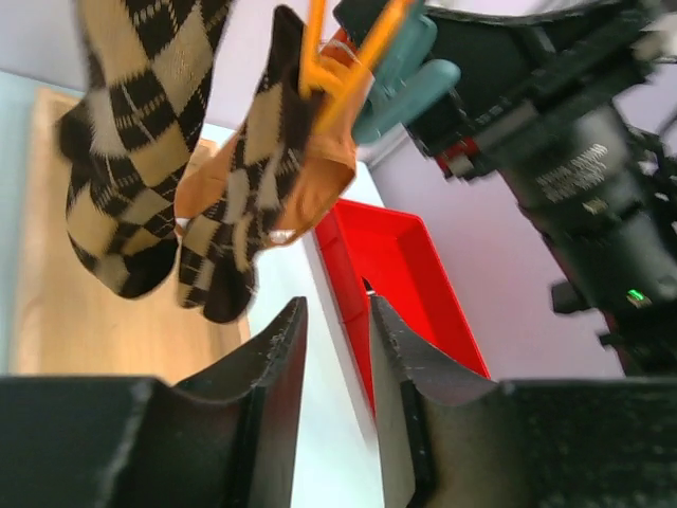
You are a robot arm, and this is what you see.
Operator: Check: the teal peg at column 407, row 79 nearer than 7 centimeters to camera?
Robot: No
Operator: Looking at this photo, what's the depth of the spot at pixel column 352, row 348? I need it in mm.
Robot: 696 millimeters
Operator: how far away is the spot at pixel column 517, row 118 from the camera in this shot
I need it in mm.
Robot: 162 millimeters
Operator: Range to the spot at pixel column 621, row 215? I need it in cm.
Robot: 18.6 centimeters
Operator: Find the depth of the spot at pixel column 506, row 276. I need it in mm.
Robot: 861 millimeters
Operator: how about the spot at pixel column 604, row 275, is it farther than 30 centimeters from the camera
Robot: No
